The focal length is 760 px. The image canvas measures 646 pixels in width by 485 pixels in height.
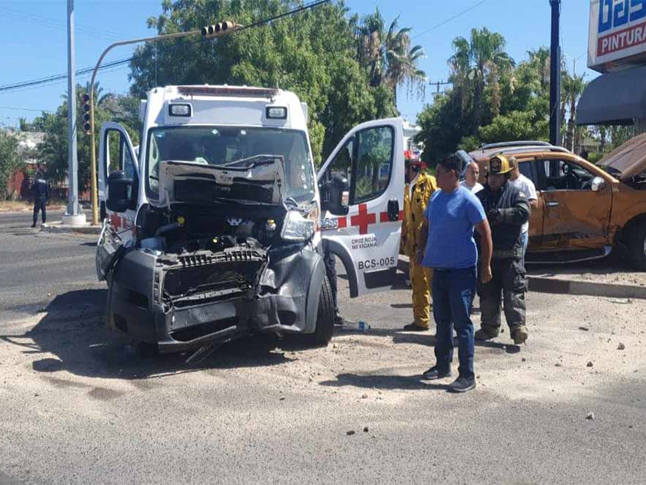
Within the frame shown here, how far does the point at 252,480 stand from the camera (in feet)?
13.7

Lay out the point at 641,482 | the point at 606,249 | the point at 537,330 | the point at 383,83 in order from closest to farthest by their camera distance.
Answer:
the point at 641,482, the point at 537,330, the point at 606,249, the point at 383,83

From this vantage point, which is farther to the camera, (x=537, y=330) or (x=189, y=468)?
(x=537, y=330)

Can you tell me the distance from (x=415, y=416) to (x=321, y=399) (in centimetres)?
75

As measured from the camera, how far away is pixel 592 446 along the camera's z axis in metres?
4.80

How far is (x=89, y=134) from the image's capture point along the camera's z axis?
74.4 feet

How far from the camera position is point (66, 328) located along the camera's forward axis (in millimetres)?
8188

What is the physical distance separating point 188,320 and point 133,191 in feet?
6.69

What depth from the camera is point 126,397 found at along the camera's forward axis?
568 cm

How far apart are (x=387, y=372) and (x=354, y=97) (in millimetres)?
31855

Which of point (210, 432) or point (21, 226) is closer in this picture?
point (210, 432)

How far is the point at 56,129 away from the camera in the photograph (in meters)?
46.6

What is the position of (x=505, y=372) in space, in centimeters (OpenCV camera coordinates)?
(153, 109, 648)

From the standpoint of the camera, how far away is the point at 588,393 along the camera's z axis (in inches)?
232

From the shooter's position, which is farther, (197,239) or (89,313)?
(89,313)

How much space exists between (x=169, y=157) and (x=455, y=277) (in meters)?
3.33

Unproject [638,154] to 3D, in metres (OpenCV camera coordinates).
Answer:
(4.55, -1.28, 11.25)

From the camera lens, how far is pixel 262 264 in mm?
6448

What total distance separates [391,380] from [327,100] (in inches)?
1150

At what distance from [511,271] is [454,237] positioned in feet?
4.64

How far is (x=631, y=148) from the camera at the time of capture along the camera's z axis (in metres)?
11.7

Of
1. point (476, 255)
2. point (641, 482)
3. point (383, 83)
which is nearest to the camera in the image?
point (641, 482)

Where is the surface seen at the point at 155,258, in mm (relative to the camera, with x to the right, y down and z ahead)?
(-1341, 125, 6044)
